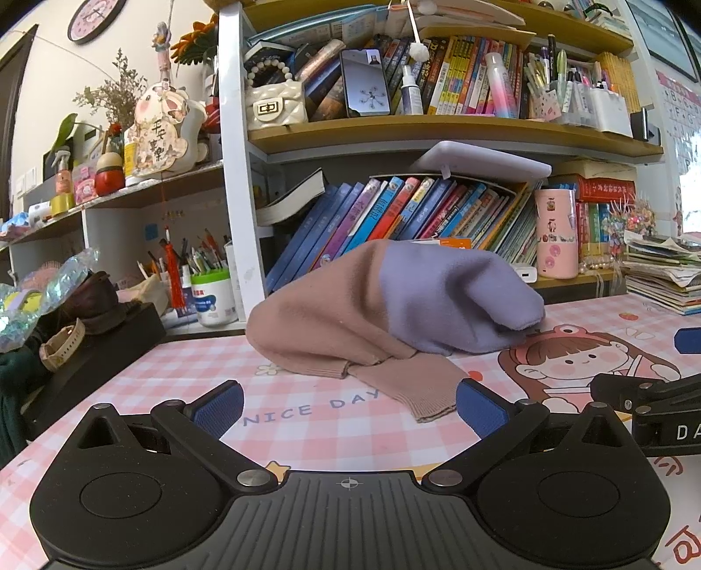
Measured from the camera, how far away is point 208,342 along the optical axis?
508 millimetres

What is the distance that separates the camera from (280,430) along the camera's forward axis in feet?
0.86

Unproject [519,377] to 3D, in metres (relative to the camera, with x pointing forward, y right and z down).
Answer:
(0.298, 0.173, 0.076)

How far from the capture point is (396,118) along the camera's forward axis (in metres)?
0.47

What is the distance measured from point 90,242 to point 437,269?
2.412 ft

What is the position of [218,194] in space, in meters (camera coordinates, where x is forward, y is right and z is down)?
(0.769, -0.344, -0.282)

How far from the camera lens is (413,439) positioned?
0.23m

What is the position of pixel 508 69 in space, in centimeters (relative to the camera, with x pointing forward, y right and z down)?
(49.4, 32.7, -48.8)

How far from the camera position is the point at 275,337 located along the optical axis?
1.191 feet

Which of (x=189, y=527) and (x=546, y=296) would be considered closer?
(x=189, y=527)

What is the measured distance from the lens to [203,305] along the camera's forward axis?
58.5 cm

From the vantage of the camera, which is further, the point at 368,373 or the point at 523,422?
the point at 368,373

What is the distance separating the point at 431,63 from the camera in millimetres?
507

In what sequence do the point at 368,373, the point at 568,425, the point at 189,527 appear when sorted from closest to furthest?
the point at 189,527, the point at 568,425, the point at 368,373

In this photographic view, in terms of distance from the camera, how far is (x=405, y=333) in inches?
14.27

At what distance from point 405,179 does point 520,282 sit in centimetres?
34.1

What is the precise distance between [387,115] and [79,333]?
2.034 feet

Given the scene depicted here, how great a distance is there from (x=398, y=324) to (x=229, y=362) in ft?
0.77

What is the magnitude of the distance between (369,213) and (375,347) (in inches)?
11.84

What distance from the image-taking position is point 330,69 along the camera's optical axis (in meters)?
0.49

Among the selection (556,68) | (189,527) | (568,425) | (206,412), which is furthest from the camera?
(556,68)

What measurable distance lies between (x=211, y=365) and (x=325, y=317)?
0.623ft

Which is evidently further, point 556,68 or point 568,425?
point 556,68
